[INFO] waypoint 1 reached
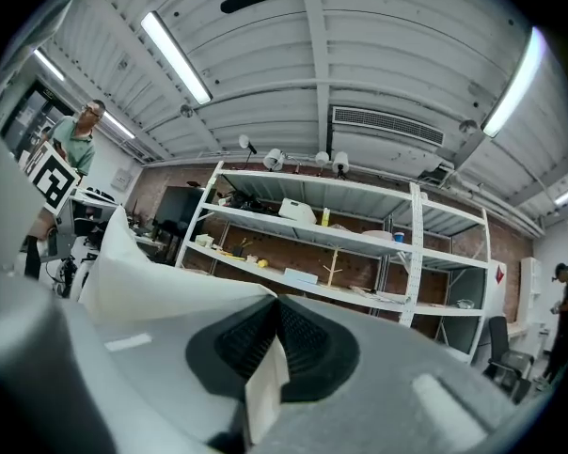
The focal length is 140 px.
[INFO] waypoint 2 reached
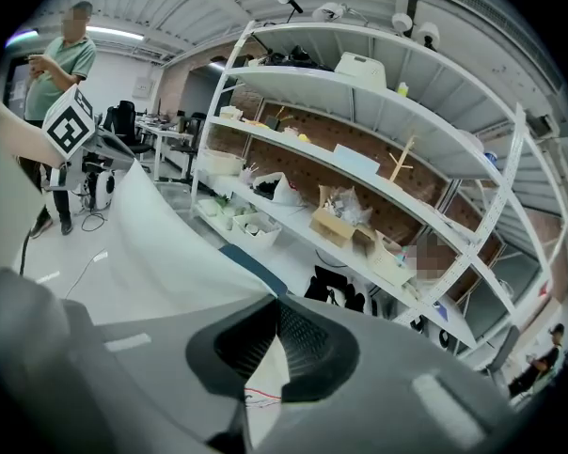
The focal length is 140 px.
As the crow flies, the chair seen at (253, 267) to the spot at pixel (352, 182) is 3.6 ft.
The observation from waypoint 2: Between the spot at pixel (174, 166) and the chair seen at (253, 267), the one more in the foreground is the chair seen at (253, 267).
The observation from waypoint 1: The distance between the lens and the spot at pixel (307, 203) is 5.4 ft.
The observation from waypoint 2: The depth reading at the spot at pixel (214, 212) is 4.0 ft.
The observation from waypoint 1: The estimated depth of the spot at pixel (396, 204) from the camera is 3.6 ft.
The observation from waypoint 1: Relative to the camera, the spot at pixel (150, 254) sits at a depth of 4.8 ft.
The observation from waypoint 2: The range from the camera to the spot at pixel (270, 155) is 4.7 ft.
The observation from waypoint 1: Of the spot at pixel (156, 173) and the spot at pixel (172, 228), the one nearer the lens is the spot at pixel (172, 228).
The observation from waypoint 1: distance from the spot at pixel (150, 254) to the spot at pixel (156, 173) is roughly 9.3 ft
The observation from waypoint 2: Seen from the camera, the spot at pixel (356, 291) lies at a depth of 3.7 ft.
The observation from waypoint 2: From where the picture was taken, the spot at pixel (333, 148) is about 3.8 ft away.
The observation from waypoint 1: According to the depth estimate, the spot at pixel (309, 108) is 4.5 ft from the camera.
